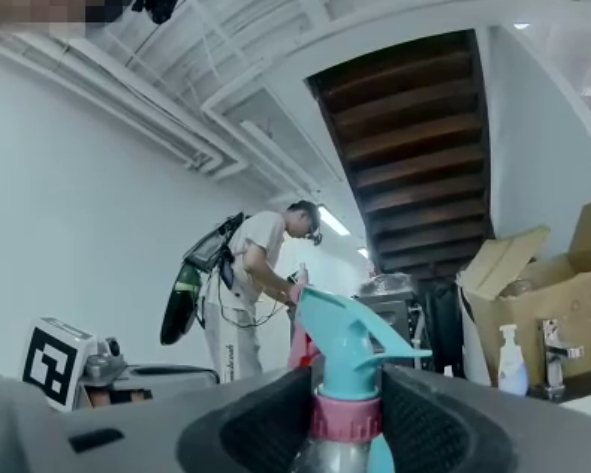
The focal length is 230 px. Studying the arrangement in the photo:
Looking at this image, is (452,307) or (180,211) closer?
(452,307)

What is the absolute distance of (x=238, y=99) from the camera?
1651 mm

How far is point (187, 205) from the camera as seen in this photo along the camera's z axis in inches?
82.92

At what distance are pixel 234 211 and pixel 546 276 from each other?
2689 millimetres

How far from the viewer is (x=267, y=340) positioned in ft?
8.186

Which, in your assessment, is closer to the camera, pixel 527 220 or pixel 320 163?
pixel 527 220

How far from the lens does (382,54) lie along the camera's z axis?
1353 mm

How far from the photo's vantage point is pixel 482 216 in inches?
67.31

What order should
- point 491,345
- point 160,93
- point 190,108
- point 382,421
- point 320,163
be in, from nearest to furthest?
1. point 382,421
2. point 491,345
3. point 160,93
4. point 190,108
5. point 320,163

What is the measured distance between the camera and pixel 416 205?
6.501ft

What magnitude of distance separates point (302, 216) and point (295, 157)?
143.0 cm

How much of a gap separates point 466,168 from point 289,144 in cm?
172.9

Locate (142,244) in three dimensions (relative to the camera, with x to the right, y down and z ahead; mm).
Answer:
(-1199, 43, 1679)

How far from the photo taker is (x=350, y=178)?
1.980 metres

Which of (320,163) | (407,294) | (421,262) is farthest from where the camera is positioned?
(320,163)

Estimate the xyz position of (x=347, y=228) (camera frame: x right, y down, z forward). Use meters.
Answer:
(0.859, -0.145, 3.672)

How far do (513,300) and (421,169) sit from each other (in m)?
1.599

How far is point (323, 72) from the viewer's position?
62.71 inches

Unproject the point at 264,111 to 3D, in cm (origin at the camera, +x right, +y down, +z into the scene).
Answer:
(-31.0, -111.4, 195.1)

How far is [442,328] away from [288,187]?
233.2 cm

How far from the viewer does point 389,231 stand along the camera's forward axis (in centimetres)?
215.3

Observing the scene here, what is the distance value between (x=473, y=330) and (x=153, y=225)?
246.0 cm
